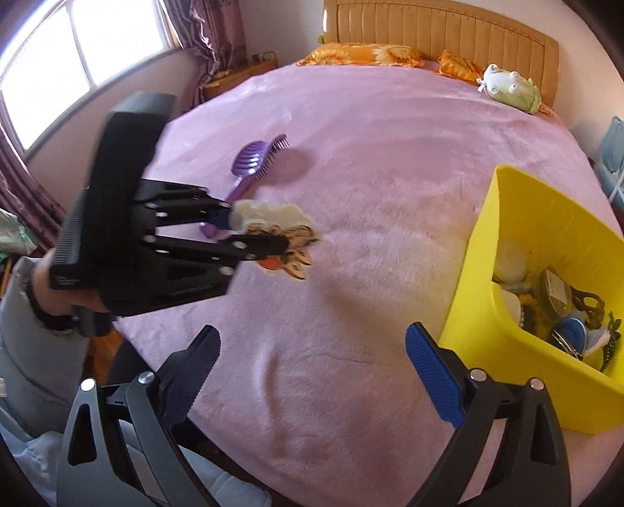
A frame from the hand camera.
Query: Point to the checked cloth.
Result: No checked cloth in view, so I can't say.
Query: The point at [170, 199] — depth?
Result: 164 mm
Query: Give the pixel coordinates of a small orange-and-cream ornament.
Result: [293, 254]
